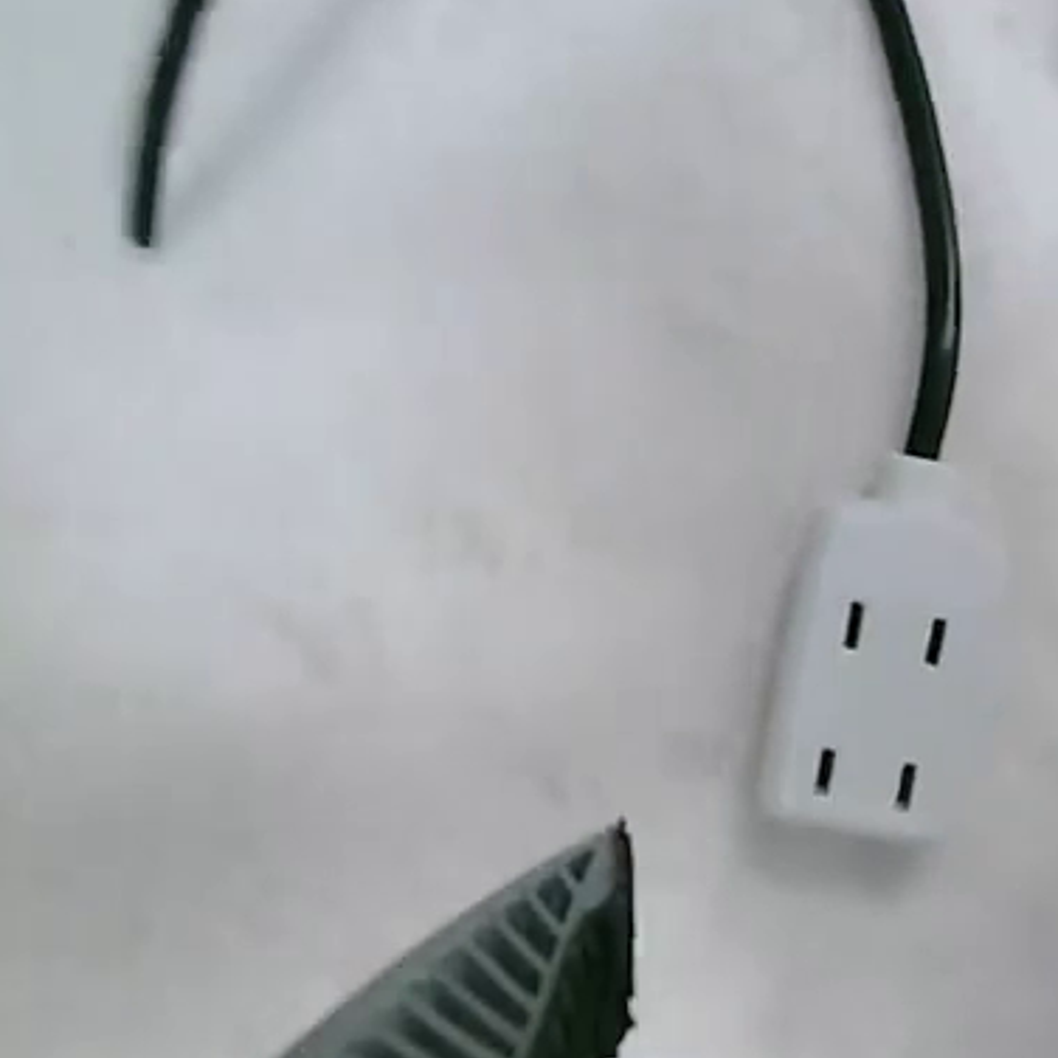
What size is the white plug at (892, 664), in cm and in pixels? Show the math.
Actual span ≈ 5.6 cm
Edge pixels: (860, 834), (930, 463)
Apparent span = √((930 − 860)² + (834 − 463)²) = 378 px
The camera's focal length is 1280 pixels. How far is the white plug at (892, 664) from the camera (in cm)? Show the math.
Depth = focal length × actual span ÷ apparent span = 1280 × 5.6 ÷ 378 = 19.0 cm
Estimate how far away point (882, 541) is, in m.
0.182
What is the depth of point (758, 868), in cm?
19.5
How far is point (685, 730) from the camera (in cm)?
19.0
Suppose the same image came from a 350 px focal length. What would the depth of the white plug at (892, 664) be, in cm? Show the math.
Depth = focal length × actual span ÷ apparent span = 350 × 5.6 ÷ 378 = 5.2 cm
